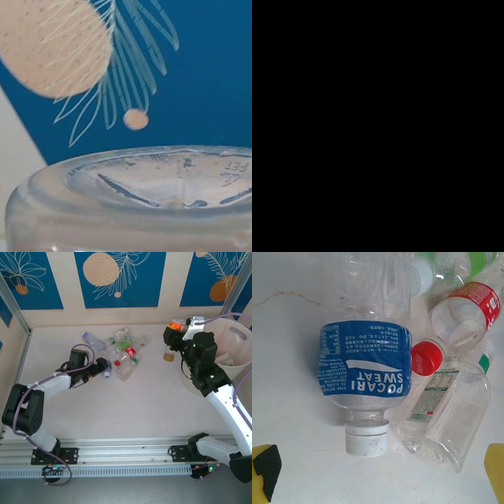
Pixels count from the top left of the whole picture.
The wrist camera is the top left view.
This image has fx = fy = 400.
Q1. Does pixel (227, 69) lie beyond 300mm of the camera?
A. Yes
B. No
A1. A. Yes

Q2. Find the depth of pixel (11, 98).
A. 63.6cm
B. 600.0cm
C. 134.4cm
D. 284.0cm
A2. A. 63.6cm

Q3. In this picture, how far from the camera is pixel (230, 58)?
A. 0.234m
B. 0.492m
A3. B. 0.492m

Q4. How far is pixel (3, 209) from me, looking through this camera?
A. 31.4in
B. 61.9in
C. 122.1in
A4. A. 31.4in

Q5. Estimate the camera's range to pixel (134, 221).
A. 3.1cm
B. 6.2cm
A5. B. 6.2cm

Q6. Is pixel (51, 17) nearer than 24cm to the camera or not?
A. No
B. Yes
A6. A. No

